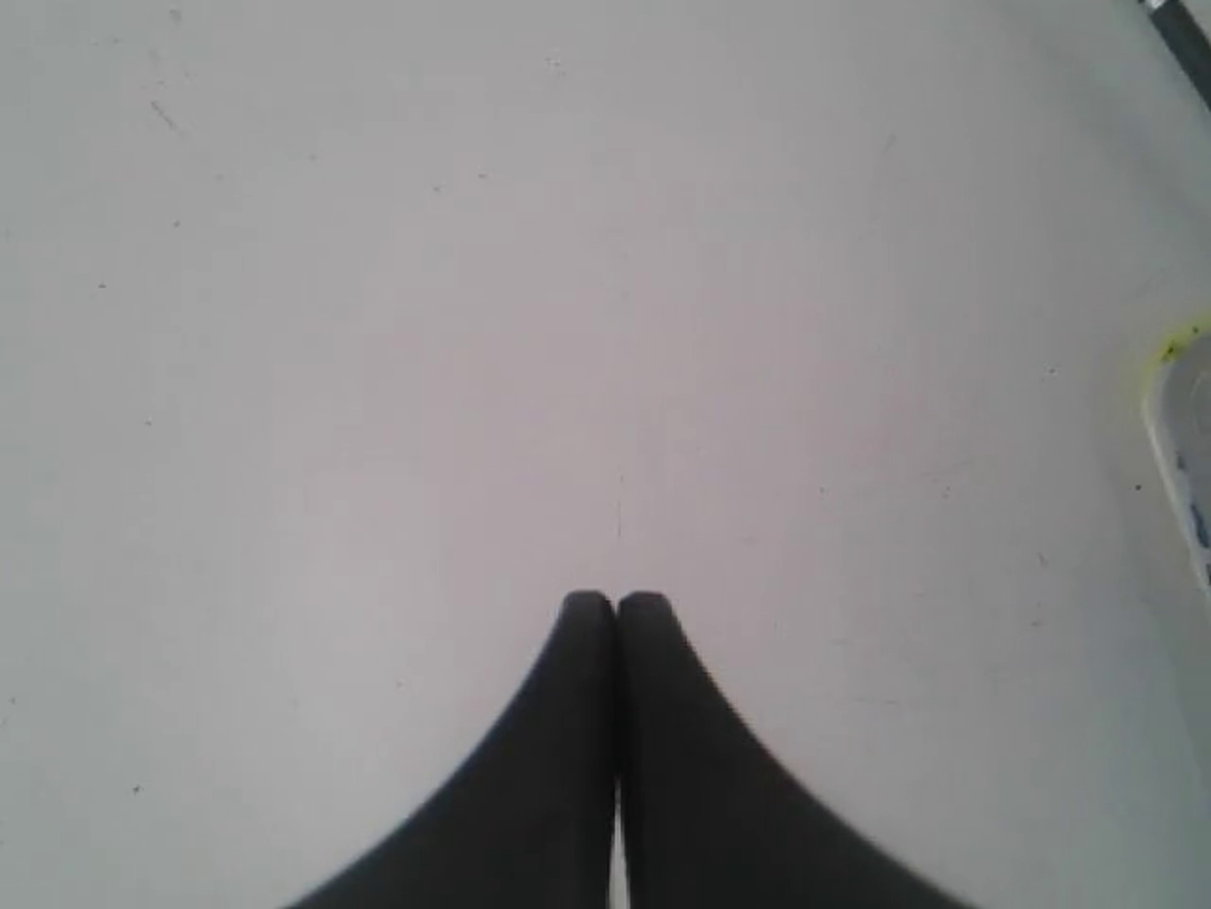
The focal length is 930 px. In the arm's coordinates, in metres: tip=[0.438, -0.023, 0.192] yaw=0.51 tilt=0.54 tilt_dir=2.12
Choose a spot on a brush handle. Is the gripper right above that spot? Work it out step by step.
Brush handle: at (1196, 48)
Going straight down, the gripper lands at: (619, 612)
Error right in the picture ~ 0.179 m
Error up in the picture ~ 0.175 m
Picture right, in the arm's axes = (cos(yaw), sin(yaw)) = (cos(0.51), sin(0.51)) = (0.873, 0.488)
Picture up, in the arm's axes = (-sin(yaw), cos(yaw)) = (-0.488, 0.873)
Move = error right * picture right + error up * picture up = 0.179 * (0.873, 0.488) + 0.175 * (-0.488, 0.873) = (0.071, 0.240) m
New position = tip + move = (0.438, -0.023) + (0.071, 0.240) = (0.509, 0.217) m
Length of the move = sqrt(0.071**2 + 0.240**2) = 0.250 m
Lined up (within 0.02 m)? 0.250 >= 0.02, so no
